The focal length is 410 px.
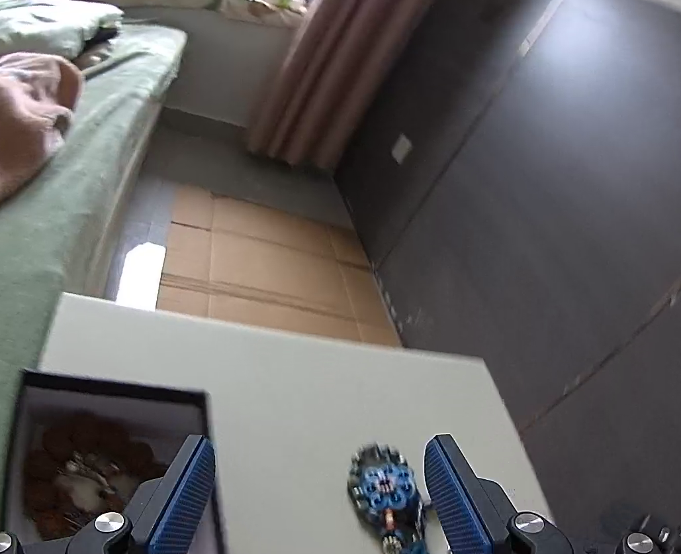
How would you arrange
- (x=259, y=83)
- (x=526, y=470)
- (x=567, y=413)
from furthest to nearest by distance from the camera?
(x=259, y=83)
(x=567, y=413)
(x=526, y=470)

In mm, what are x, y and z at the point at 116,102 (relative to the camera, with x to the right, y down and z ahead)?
(-363, -306, 565)

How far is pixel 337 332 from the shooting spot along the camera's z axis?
1.092 meters

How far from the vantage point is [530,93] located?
916 mm

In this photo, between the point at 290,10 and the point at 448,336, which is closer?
the point at 448,336

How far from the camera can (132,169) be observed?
32.21 inches

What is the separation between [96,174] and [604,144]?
2.995 ft

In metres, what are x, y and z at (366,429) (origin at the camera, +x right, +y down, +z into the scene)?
(0.022, 0.122, 0.311)

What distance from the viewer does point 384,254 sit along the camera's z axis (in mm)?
1376

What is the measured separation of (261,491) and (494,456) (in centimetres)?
23.9

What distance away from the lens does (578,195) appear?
757 mm

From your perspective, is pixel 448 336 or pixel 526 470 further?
pixel 448 336

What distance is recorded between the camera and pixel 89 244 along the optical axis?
0.399 m

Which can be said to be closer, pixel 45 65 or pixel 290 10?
pixel 45 65

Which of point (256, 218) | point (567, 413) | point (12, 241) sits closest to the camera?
point (12, 241)

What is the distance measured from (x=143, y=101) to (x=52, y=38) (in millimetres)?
232

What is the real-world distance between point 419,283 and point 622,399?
687 millimetres

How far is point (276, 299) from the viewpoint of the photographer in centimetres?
108.3

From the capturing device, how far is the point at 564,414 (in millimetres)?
671

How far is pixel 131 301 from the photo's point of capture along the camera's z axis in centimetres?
85.0

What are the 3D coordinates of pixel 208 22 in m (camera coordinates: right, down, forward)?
(-0.492, -1.023, 1.323)

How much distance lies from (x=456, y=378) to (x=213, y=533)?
0.318 m

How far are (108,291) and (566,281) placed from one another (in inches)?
39.41
